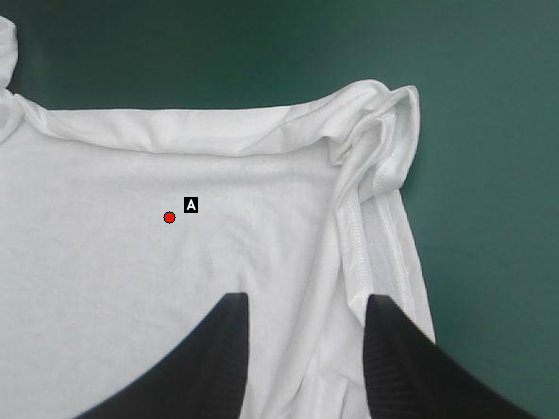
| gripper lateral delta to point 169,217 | left by 10.9 centimeters |
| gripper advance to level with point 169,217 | 24.9 centimeters |
